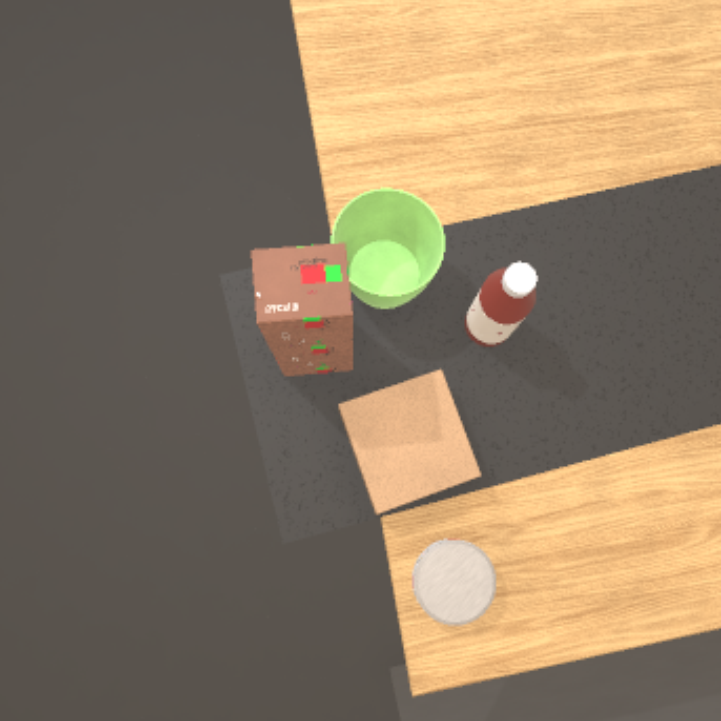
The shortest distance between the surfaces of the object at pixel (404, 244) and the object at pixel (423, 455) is 8 centimetres.
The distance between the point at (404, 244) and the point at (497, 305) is 17 centimetres.
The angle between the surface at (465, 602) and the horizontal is 0°.
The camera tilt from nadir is 13°.
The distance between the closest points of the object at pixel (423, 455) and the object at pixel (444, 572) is 5 centimetres.
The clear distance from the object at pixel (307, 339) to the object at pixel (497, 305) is 13 centimetres.
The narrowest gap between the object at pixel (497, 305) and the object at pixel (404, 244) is 5 centimetres.
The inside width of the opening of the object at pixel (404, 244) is 11 centimetres.
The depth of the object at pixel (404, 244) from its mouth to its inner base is 9 centimetres.
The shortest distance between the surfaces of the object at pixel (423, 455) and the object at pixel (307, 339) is 4 centimetres.
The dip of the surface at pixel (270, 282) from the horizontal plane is 0°.
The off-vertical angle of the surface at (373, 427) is 90°.
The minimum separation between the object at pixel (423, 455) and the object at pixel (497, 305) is 6 centimetres.
